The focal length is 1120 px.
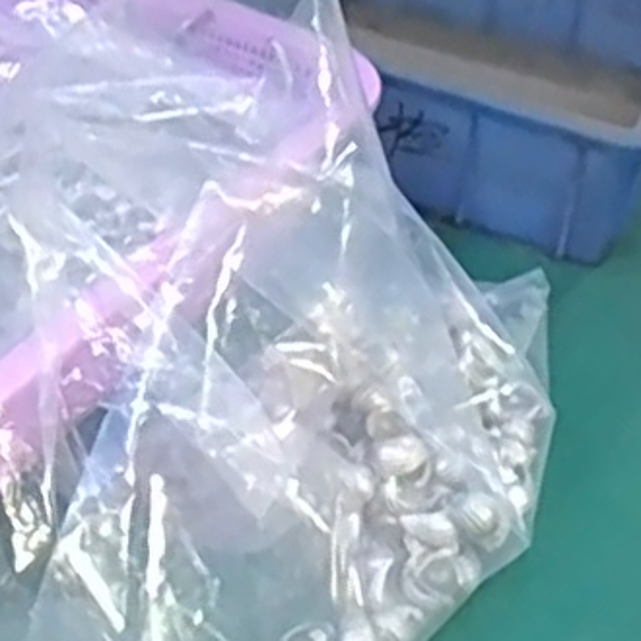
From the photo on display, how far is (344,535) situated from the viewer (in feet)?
1.151

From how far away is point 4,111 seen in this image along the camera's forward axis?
0.429 m

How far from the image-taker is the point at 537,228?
0.479 metres

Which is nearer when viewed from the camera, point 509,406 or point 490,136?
point 509,406

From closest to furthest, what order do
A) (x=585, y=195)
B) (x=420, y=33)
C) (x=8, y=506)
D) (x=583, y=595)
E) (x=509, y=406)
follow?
(x=8, y=506) < (x=583, y=595) < (x=509, y=406) < (x=585, y=195) < (x=420, y=33)

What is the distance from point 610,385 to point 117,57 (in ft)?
0.742

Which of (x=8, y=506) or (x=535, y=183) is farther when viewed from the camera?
(x=535, y=183)

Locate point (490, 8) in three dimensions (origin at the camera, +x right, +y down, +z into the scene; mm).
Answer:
(90, -166, 601)

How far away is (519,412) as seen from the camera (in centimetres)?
39.9

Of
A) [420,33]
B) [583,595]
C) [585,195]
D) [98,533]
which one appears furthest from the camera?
[420,33]

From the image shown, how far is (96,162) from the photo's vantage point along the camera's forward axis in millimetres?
418

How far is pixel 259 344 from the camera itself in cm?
35.8

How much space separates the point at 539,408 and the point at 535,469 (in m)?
0.024

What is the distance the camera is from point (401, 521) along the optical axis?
0.359 m

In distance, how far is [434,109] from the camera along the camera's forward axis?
469mm

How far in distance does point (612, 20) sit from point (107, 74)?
0.274 meters

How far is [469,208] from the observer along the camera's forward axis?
0.489m

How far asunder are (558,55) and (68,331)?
0.369 meters

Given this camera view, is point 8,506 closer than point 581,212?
Yes

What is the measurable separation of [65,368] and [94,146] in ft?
0.429

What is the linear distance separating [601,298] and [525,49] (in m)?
0.192

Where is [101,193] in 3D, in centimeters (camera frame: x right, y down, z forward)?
(-8.0, -4.7, 41.6)

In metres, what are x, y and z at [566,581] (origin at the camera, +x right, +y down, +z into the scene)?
(0.079, 0.084, 0.359)
